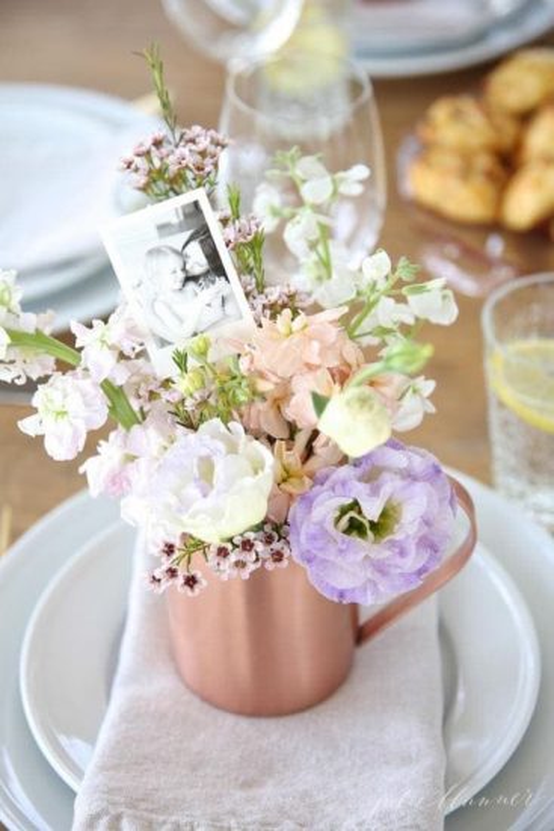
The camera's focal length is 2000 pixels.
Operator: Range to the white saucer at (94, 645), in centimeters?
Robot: 89.0
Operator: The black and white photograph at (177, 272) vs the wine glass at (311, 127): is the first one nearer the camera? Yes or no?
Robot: Yes.
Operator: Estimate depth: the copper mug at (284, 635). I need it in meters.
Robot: 0.820
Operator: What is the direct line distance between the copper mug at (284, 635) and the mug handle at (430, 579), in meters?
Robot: 0.065
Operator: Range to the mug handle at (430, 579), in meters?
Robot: 0.826
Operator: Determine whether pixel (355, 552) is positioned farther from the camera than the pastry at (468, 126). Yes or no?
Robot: No.
